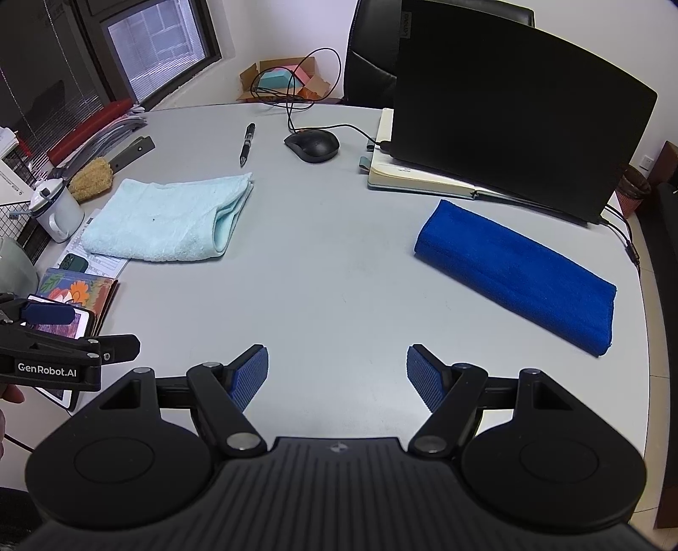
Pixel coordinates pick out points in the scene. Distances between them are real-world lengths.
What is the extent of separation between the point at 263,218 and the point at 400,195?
0.18 meters

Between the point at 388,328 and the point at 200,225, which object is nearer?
the point at 388,328

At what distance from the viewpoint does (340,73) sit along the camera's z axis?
153.9 cm

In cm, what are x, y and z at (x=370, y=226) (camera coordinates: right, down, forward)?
(4.2, -5.9, 37.7)

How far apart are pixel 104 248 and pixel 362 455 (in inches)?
19.74

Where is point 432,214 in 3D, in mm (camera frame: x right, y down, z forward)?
(112, -70, 346)

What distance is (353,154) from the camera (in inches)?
18.43

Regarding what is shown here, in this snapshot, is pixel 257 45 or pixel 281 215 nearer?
pixel 281 215

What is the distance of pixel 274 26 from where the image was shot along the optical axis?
135.7 cm

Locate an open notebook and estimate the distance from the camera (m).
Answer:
(407,174), 0.391 m

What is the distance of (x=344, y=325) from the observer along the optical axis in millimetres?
307

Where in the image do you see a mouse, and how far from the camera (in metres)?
(314, 144), 0.456 metres

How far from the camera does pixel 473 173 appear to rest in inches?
14.44

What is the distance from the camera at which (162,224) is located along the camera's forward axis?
15.70 inches

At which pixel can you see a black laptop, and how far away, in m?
(509, 110), 0.280 m

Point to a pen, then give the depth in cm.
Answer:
(247, 143), 51.3 cm

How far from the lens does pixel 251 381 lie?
0.366 ft

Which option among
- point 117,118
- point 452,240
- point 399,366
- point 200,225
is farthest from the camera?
point 117,118

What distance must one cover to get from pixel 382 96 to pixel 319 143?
0.44m

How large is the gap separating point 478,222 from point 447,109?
13.6 centimetres

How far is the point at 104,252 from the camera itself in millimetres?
396
